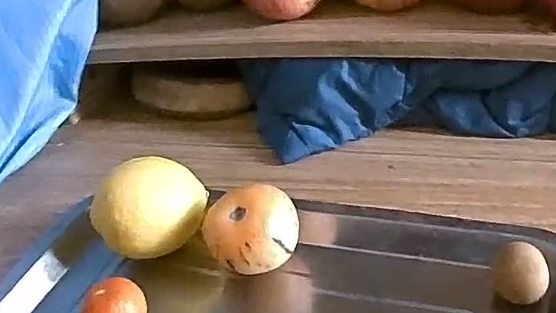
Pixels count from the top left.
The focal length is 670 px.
Q: With the gripper opened to 10 cm, will the lemon located at (151, 205) fit between the fingers?
A: yes
Q: The lemon located at (151, 205) is how far from the dark blue padded cloth located at (314, 105), in centimeters? Just the number.
A: 13.5
Q: Estimate how far from the lens the dark blue padded cloth located at (314, 105) is. Report lengths in centimeters. Just the number.
A: 42.4
